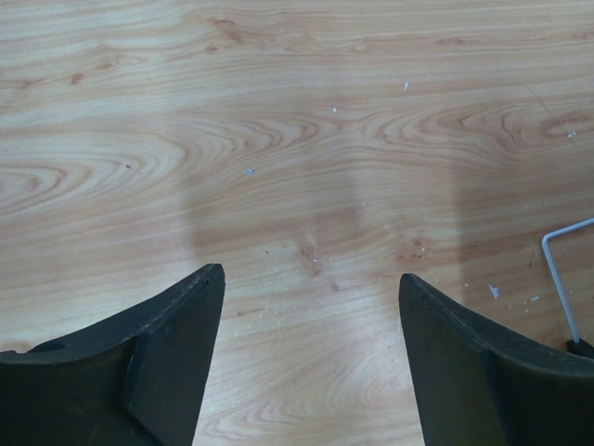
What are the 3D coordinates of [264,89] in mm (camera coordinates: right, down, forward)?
(-24, -101, 308)

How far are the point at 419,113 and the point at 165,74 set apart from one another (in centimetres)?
20.0

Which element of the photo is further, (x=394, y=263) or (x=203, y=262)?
(x=394, y=263)

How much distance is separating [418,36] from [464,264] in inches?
7.64

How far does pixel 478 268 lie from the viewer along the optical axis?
338mm

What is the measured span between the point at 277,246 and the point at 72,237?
14.5 centimetres

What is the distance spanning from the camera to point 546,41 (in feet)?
1.138

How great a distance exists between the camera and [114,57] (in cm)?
29.0

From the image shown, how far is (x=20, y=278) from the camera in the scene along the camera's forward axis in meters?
0.282

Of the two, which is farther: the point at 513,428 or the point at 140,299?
the point at 140,299

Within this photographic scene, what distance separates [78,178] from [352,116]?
0.682 feet

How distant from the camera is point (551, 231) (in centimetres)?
34.9

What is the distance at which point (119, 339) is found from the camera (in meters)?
0.077

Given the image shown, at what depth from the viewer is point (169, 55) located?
0.971 feet

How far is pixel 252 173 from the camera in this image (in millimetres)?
307

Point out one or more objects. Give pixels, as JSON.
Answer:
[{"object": "wire stand", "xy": [558, 287]}]

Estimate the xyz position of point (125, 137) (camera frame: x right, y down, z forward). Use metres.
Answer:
(-0.123, -0.062, 0.292)
